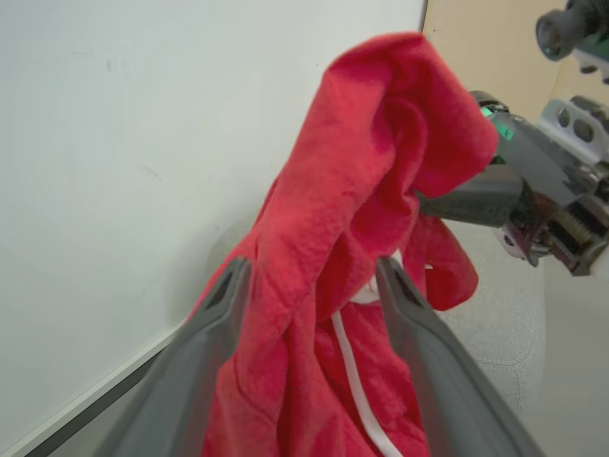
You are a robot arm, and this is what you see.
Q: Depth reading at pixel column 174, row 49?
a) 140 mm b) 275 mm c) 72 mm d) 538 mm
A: d)
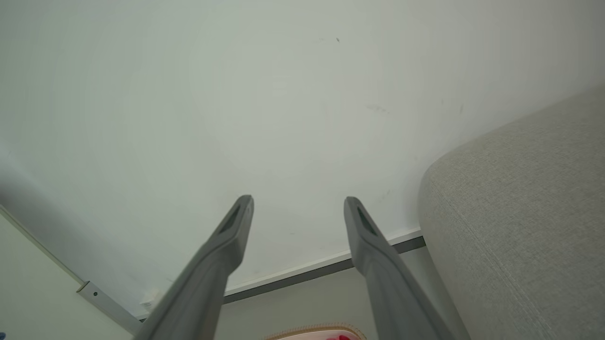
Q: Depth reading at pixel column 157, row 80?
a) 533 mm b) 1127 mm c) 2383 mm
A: a)
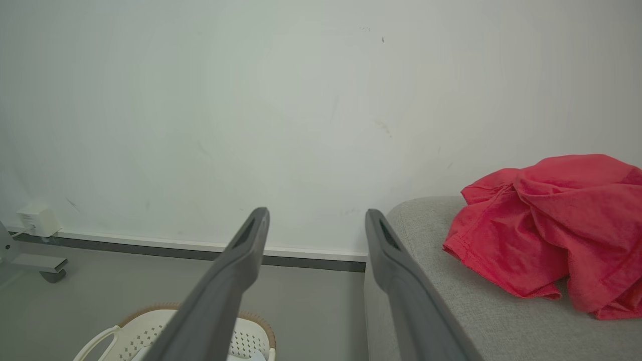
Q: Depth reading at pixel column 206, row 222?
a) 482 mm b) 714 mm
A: b)
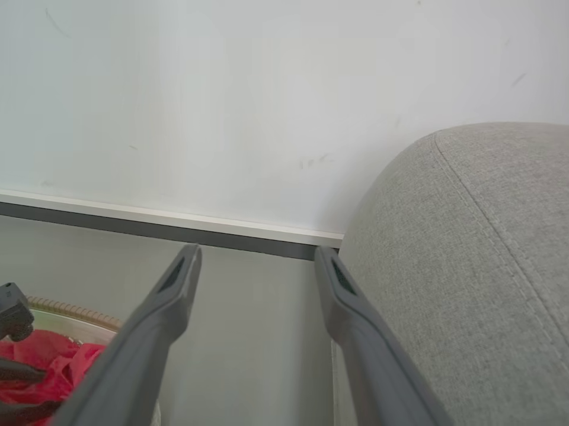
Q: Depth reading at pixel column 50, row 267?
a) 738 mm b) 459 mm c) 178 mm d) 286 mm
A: b)
